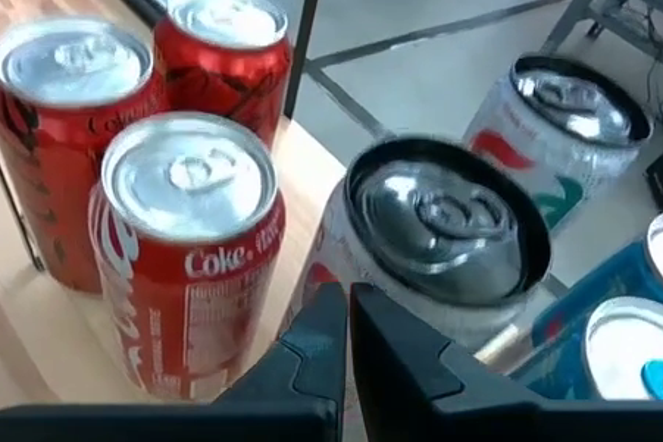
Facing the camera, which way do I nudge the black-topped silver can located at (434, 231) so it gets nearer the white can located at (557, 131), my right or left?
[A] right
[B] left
B
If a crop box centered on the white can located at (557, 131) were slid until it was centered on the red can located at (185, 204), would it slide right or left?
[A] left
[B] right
A
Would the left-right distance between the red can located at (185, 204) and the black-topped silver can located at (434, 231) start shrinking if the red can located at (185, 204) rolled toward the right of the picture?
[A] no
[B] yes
B
